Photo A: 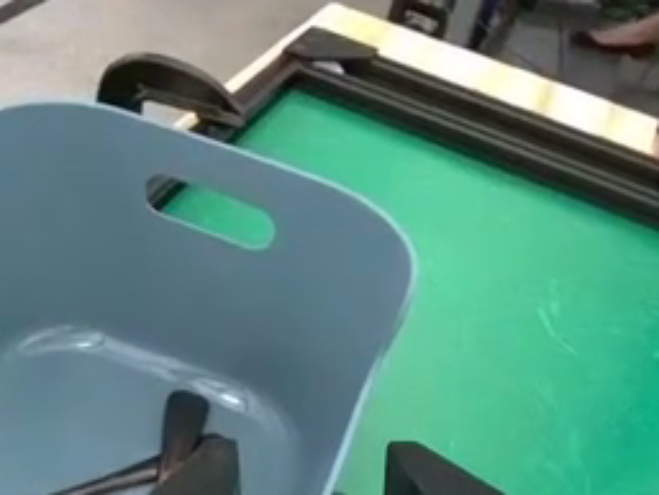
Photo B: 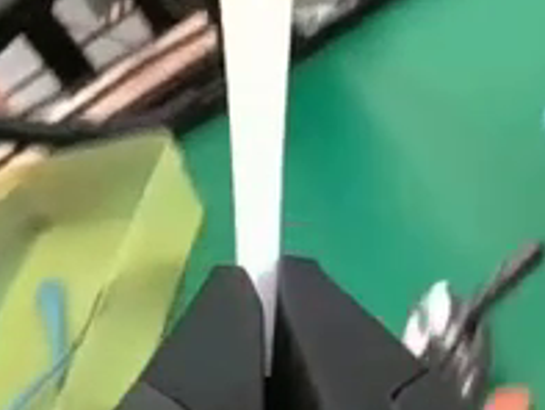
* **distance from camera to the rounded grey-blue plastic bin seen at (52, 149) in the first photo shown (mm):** 343
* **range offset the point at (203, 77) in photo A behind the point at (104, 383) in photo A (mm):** 171
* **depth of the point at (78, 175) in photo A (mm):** 351
